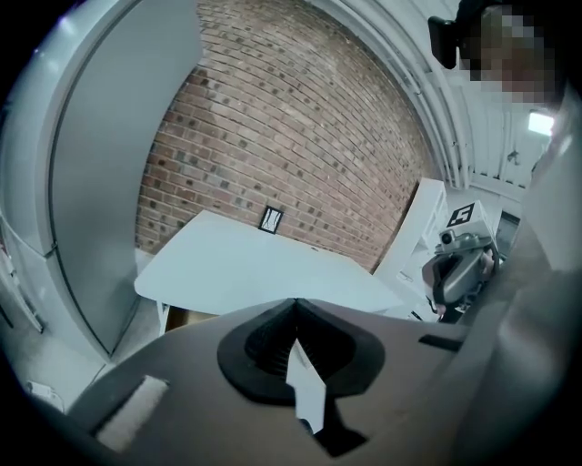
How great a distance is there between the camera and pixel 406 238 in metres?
1.25

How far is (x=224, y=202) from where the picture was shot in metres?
0.71

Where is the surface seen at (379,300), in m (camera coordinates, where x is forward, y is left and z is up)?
(0.618, -0.460, -0.372)

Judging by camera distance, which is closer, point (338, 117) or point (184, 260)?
point (184, 260)

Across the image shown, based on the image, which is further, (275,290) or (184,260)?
(275,290)

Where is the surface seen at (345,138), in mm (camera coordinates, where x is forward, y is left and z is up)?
(803, -353, 631)

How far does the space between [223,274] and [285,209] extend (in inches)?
23.16

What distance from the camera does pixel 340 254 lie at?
3.910 ft

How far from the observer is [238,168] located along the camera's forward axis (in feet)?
2.20

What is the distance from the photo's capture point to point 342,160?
0.86 meters

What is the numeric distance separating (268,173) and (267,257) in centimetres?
47.1

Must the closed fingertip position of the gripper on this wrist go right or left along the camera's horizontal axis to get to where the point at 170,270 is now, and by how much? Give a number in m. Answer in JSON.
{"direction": "left", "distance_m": 0.291}

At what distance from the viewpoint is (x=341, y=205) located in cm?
99.8

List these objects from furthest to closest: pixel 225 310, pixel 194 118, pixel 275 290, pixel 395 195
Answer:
pixel 395 195
pixel 194 118
pixel 275 290
pixel 225 310

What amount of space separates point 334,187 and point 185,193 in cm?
92.4

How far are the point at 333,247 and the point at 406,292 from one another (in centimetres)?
92.4

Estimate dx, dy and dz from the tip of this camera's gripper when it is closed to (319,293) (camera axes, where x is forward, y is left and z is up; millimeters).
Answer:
(360, -88, -173)

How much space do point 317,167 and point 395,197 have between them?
38.47 inches

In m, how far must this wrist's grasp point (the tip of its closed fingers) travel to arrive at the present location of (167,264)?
0.34

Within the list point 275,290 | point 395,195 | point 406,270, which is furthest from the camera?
point 406,270

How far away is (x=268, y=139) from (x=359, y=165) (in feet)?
2.24

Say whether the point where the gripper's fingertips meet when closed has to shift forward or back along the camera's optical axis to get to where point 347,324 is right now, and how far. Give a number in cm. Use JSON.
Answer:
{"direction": "back", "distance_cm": 4.8}

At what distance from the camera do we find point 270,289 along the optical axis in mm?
380

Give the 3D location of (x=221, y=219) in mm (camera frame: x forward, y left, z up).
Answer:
(675, 378, 60)

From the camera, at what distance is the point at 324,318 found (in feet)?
0.24

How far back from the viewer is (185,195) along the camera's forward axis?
616 millimetres

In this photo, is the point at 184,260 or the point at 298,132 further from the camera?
the point at 298,132
